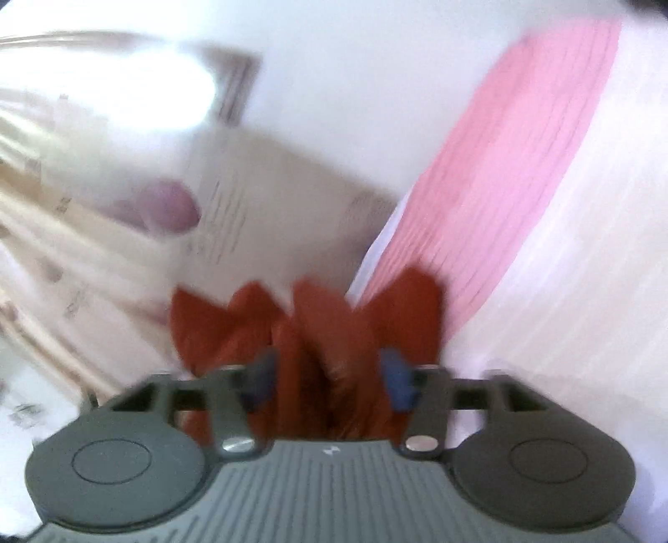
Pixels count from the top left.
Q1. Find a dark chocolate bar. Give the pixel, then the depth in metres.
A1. Not found

Q2. Say whether the point at 494,466 sits closer to the lens than the point at 267,39 does.
A2. Yes

Q3. How far is the printed cream curtain at 250,218 from me, looking through this camera?
A3. 0.442 m

